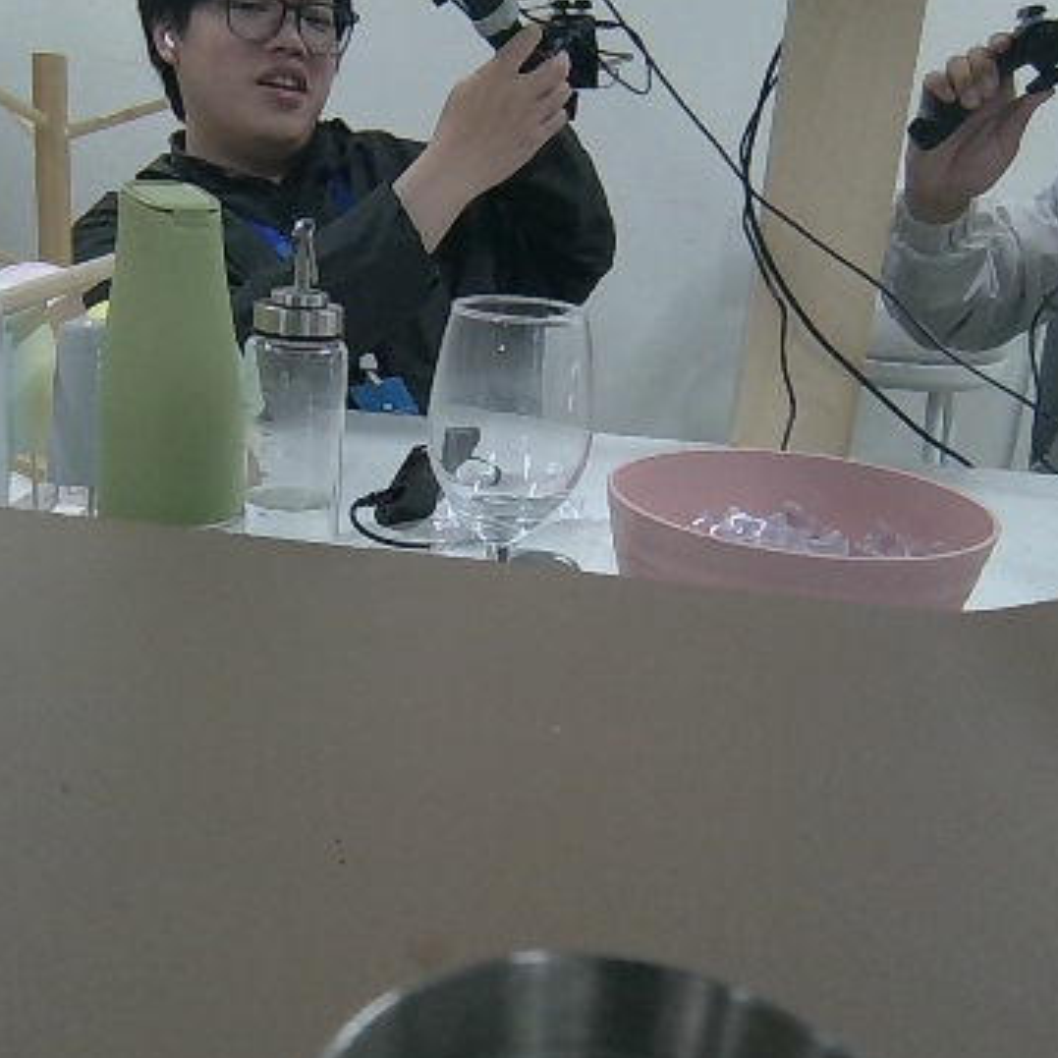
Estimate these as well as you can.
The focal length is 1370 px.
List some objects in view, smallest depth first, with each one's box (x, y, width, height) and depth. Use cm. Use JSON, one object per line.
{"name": "clear wine glass", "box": [427, 295, 165, 268], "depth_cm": 60.4}
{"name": "pink bowl", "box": [607, 448, 392, 162], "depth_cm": 76.1}
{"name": "glass dispenser bottle", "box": [245, 218, 103, 321], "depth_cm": 77.0}

